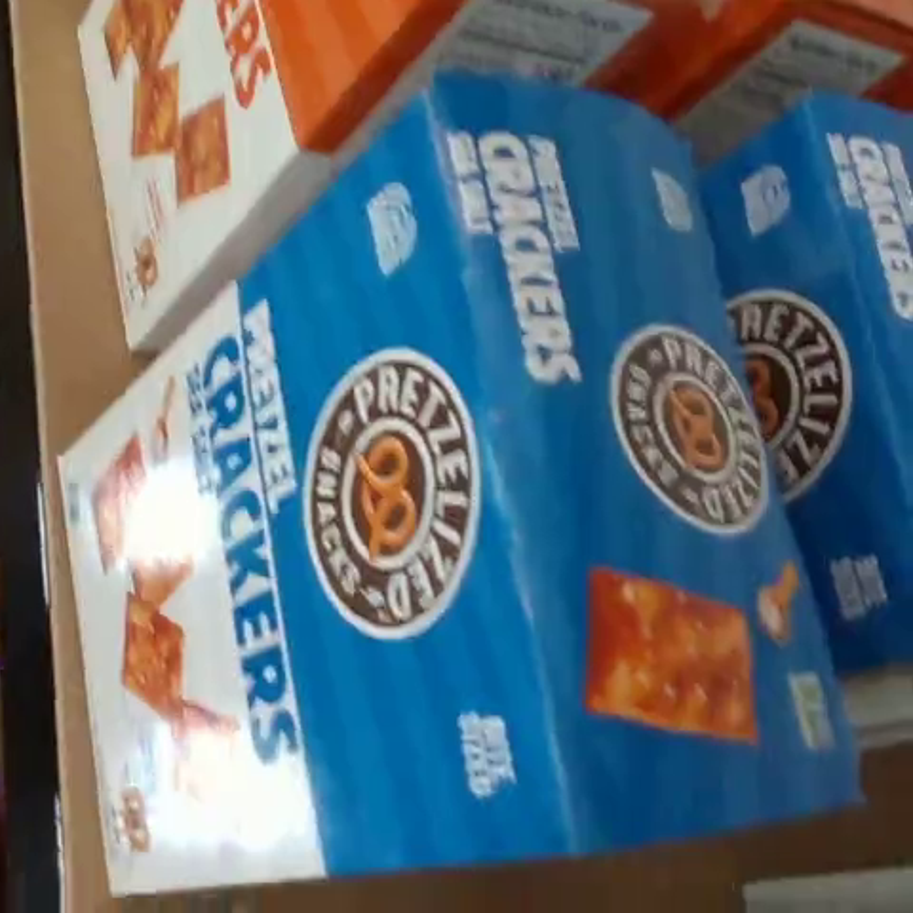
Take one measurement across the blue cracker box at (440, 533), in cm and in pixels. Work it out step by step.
Real size ~ 13.8 cm
Edges: (381, 133), (489, 860)
Apparent size = sqrt((489 - 381)**2 + (860 - 133)**2) = 735 px
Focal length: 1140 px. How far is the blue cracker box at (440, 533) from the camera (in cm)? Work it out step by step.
Distance = focal length * real size / apparent size = 1140 * 13.8 / 735 = 21.4 cm
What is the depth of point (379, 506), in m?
0.227
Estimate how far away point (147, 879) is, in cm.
32.3
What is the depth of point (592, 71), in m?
0.294
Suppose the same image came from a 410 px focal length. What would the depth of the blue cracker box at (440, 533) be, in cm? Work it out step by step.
Distance = focal length * real size / apparent size = 410 * 13.8 / 735 = 7.7 cm
